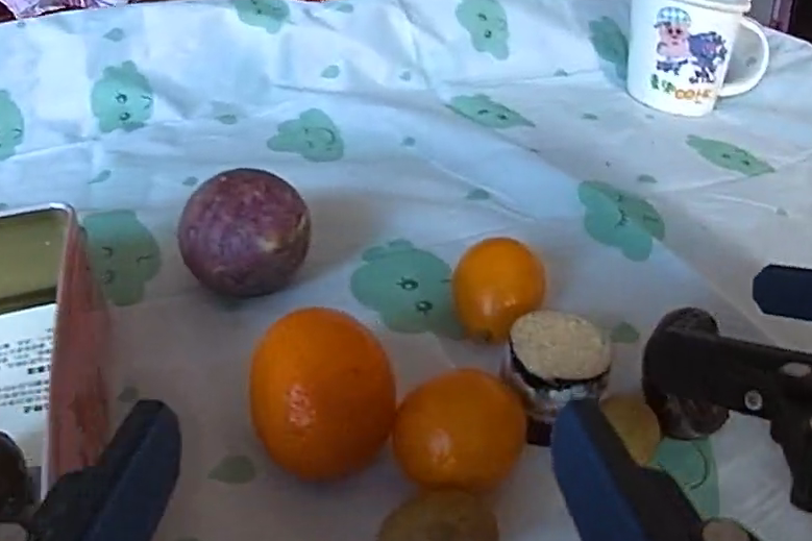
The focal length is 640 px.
Of the purple passion fruit at [243, 234] and the small brown fruit at [438, 539], the narrower object in reality is the small brown fruit.
Since the small brown fruit at [438, 539] won't move, the purple passion fruit at [243, 234] must go to the right in the image to meet it.
the on-screen vertical direction for getting the purple passion fruit at [243, 234] to the small brown fruit at [438, 539] is down
